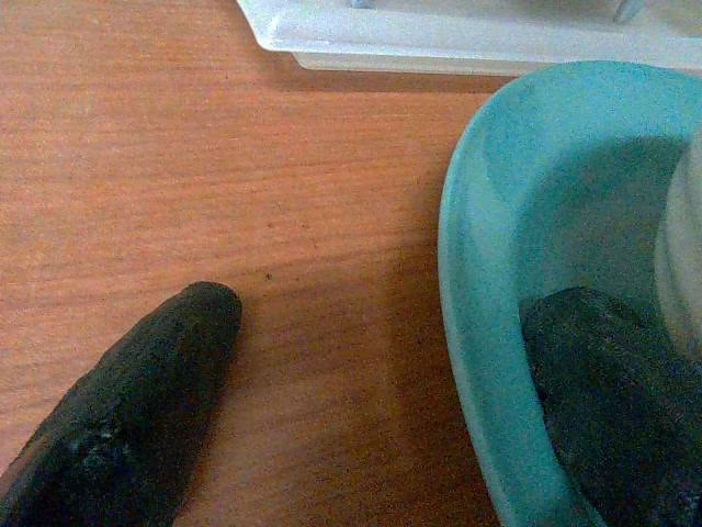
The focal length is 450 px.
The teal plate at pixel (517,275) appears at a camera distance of 10.6 cm.
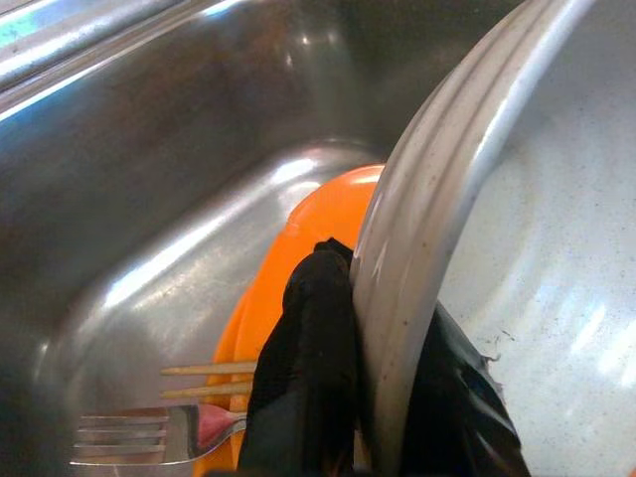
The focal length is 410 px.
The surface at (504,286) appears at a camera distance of 15.0 cm.
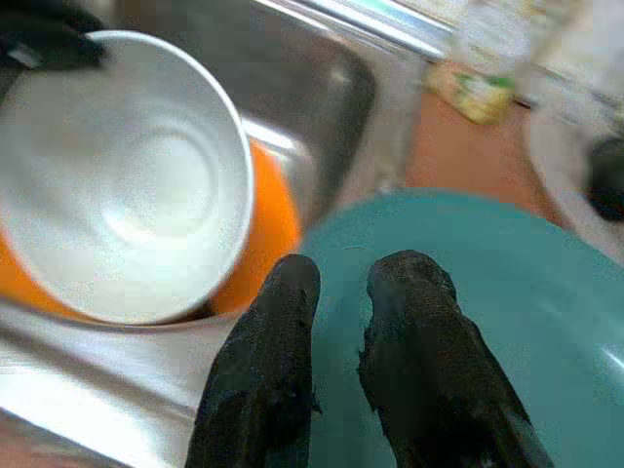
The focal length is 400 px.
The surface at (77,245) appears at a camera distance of 24.3 cm.
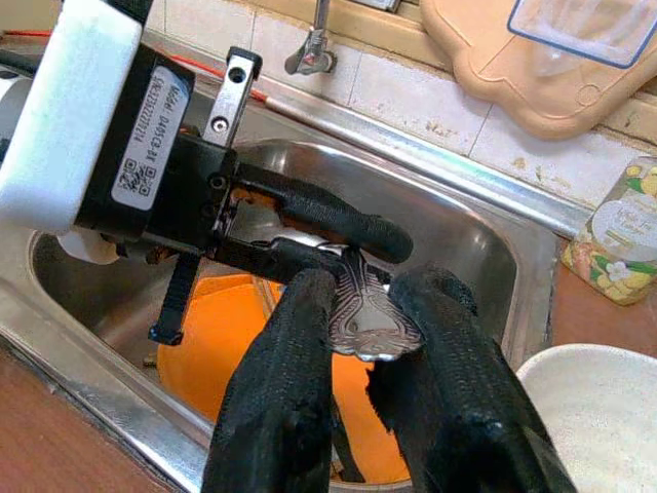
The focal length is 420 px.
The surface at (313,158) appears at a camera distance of 54.3 cm.
